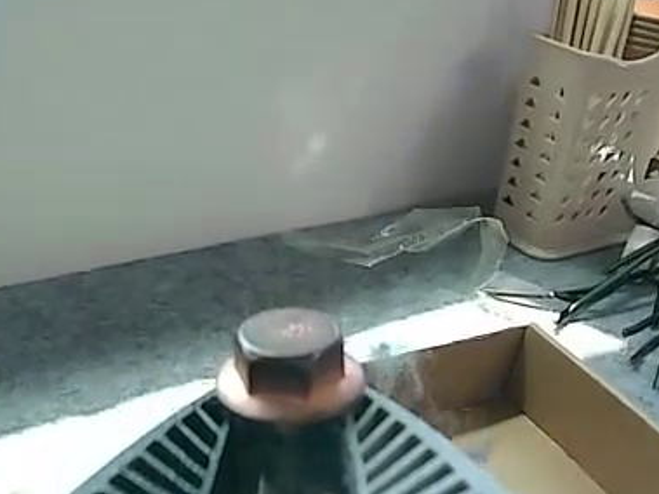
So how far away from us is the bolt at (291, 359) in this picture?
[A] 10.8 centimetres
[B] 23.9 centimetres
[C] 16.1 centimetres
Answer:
A
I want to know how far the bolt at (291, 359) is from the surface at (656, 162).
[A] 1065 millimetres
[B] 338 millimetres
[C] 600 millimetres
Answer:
C
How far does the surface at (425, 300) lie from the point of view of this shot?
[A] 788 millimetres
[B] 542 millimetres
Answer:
B
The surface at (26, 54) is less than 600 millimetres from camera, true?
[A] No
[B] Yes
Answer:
B
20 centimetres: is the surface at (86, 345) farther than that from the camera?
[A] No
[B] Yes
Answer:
B
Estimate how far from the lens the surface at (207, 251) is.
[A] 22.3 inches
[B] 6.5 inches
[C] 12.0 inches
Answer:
A
